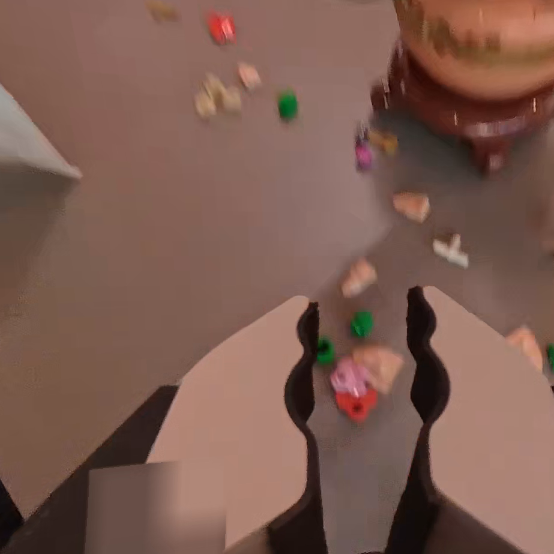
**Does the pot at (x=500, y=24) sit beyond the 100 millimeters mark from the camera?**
Yes

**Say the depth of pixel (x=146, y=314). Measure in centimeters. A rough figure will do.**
~21 centimeters

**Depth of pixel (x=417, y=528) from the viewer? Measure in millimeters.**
~149 millimeters

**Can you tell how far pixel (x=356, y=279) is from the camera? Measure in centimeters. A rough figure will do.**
~20 centimeters

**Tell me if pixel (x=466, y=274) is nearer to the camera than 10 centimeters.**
No

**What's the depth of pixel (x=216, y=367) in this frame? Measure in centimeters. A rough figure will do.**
~10 centimeters

